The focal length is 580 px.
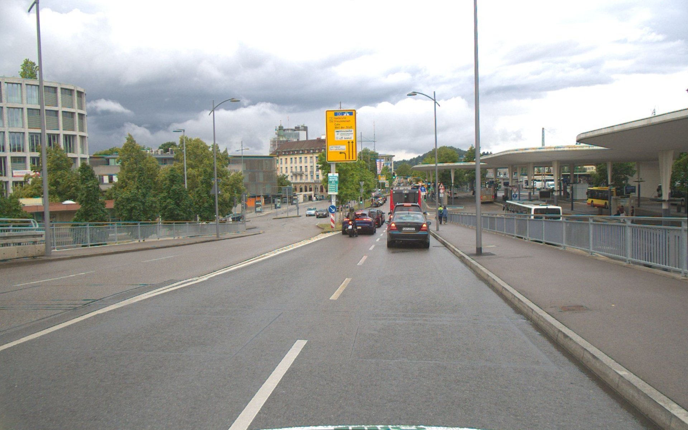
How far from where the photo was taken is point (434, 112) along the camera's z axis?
122 feet

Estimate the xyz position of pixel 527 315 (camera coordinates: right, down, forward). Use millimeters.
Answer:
(2598, 1453, 8470)

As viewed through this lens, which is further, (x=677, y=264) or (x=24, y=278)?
(x=24, y=278)

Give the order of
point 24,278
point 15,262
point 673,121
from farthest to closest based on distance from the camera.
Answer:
point 673,121, point 15,262, point 24,278

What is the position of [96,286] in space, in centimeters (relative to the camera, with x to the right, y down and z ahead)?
(-480, 136, 1098)

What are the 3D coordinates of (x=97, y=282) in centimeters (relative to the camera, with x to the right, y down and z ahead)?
(-509, 137, 1168)

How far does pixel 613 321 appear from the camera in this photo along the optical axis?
700 cm

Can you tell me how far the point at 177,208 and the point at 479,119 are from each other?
2551 cm

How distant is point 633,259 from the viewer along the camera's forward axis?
12.4 metres

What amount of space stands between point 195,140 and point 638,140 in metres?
56.1

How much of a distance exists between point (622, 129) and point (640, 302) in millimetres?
20453

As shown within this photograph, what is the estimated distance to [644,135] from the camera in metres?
26.3

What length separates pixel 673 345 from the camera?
571 centimetres

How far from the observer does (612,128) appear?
27.3m

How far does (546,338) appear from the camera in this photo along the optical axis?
700 centimetres

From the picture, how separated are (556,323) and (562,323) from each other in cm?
11

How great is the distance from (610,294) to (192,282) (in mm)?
7552

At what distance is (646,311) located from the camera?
744 centimetres

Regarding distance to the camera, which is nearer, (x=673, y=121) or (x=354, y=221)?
(x=673, y=121)

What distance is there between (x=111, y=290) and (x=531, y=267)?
28.5 feet

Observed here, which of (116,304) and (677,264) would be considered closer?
(116,304)

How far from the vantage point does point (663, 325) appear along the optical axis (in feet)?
21.5

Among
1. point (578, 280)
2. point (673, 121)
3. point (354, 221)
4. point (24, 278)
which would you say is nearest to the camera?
point (578, 280)
